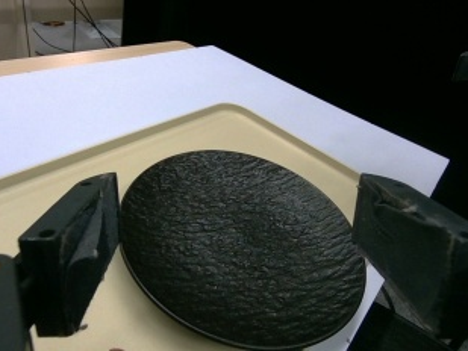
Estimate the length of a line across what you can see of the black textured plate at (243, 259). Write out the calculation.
Actual span ≈ 20.3 cm
Edges: (126, 192), (356, 307)
Span in the image = √((356 − 126)² + (307 − 192)²) = 257 px
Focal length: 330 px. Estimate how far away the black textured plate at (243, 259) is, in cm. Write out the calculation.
Distance = focal length × actual span ÷ span in the image = 330 × 20.3 ÷ 257 = 26.1 cm
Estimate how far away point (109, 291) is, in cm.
23.8
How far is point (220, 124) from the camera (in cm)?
45.8
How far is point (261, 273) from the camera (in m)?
0.262
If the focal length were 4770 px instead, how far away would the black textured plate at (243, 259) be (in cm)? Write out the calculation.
Distance = focal length × actual span ÷ span in the image = 4770 × 20.3 ÷ 257 = 376.8 cm
